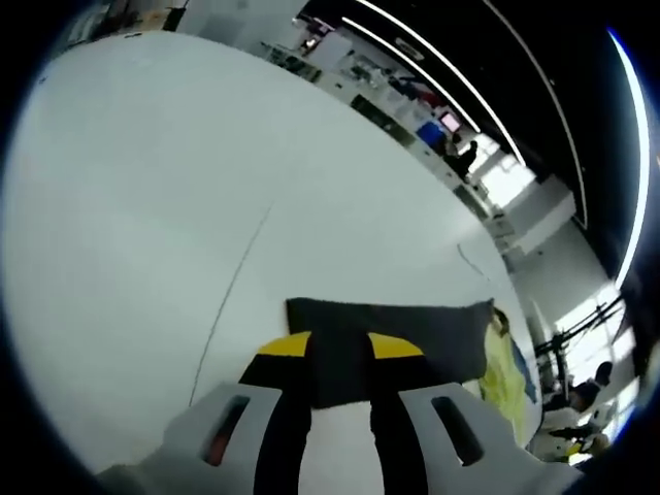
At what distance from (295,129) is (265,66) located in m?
0.547

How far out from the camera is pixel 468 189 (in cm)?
246.7

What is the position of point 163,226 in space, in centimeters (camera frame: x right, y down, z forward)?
(-13.3, -1.2, 12.7)

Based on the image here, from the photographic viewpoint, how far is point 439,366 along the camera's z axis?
0.683 feet

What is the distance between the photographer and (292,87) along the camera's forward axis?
0.553 meters

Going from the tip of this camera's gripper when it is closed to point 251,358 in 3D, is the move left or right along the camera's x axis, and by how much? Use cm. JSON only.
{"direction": "left", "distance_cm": 5.4}

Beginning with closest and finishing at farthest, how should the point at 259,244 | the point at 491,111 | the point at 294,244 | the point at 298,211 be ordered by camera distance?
1. the point at 259,244
2. the point at 294,244
3. the point at 298,211
4. the point at 491,111

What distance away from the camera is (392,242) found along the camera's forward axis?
0.309 meters

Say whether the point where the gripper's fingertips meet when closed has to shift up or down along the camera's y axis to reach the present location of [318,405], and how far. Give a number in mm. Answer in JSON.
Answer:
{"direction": "down", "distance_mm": 63}

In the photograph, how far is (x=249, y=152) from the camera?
0.783 ft

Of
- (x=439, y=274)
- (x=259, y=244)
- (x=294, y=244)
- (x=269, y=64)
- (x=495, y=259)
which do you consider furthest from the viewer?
(x=495, y=259)

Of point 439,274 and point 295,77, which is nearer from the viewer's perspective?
point 439,274

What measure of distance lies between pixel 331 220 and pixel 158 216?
18.4 cm

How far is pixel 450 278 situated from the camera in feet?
1.205

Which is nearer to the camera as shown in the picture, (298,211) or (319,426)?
(319,426)

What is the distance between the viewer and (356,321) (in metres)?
0.185

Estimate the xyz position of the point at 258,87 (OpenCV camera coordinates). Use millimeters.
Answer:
(-192, -372, 402)

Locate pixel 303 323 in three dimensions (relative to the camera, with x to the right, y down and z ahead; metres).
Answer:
(-0.026, 0.060, 0.154)

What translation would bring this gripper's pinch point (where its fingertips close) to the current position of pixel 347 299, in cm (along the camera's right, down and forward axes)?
(1.0, 0.2, 7.3)

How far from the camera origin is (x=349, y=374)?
0.488ft

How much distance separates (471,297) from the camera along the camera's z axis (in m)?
0.391

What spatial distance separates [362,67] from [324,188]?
623.7cm

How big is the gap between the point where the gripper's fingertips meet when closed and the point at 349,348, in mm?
55

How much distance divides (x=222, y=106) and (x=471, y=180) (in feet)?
15.600

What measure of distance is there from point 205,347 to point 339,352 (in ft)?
0.328

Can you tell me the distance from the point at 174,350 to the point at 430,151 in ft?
8.236

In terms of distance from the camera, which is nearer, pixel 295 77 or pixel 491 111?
pixel 295 77
